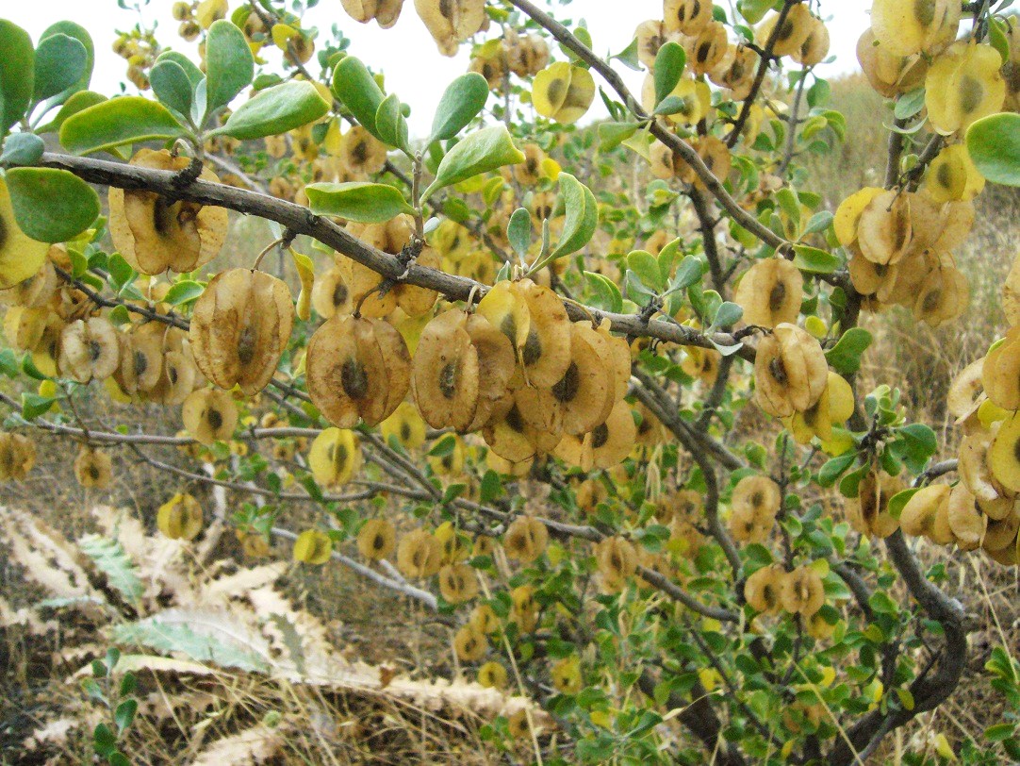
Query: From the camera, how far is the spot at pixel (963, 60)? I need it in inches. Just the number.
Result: 9.4
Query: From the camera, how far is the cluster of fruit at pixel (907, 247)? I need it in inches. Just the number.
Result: 11.0
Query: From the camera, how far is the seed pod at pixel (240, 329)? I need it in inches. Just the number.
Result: 8.0
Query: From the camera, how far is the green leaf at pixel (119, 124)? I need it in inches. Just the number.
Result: 6.9
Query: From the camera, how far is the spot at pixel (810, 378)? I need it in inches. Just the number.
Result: 9.6
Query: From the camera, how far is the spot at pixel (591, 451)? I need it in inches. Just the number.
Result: 9.8
